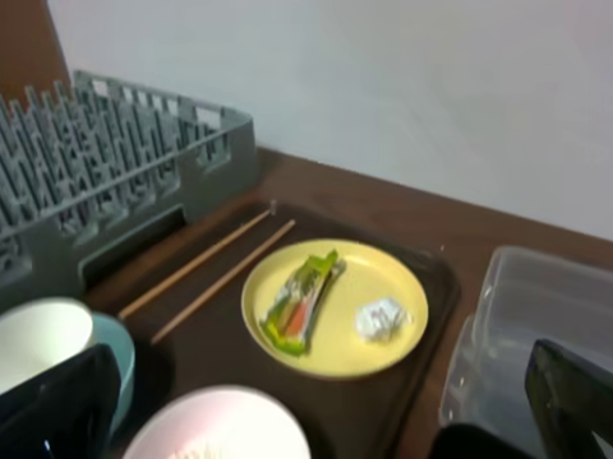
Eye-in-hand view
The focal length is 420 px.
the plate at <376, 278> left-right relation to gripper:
Right.
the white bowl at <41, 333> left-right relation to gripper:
Left.
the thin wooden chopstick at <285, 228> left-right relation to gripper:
Left.
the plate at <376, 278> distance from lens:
46.3 cm.
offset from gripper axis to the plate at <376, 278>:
6.7 cm right / 17.3 cm down.
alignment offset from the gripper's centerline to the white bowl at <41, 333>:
19.2 cm left / 11.6 cm down.
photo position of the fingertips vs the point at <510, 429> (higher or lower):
Higher.
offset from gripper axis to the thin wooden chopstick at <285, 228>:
4.0 cm left / 15.3 cm down.
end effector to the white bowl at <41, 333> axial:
15.7 cm.
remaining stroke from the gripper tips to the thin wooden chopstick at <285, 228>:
41.6 cm.
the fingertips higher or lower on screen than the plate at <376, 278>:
Lower.
